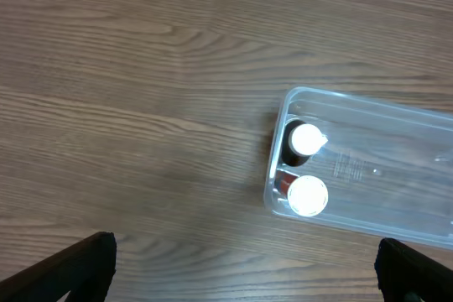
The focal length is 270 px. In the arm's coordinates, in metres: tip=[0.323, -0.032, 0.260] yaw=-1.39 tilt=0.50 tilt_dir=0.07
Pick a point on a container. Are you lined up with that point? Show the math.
Container: at (410, 164)
Going straight down, the gripper lands at: (232, 185)
Offset right in the image ≈ 0.247 m
Offset up in the image ≈ 0.029 m
Image right, in the arm's axes = (cos(yaw), sin(yaw)) = (cos(-1.39), sin(-1.39)) = (0.180, -0.984)
Image up, in the arm's axes = (-sin(yaw), cos(yaw)) = (0.984, 0.180)
Move = offset right × image right + offset up × image up = 0.247 × (0.180, -0.984) + 0.029 × (0.984, 0.180) = (0.073, -0.238) m
Goal = tip + move = (0.323, -0.032) + (0.073, -0.238) = (0.396, -0.270) m
Distance to move = √(0.073² + (-0.238)²) = 0.249 m
Lined up (within 0.02 m)? 0.249 ≥ 0.02, so no
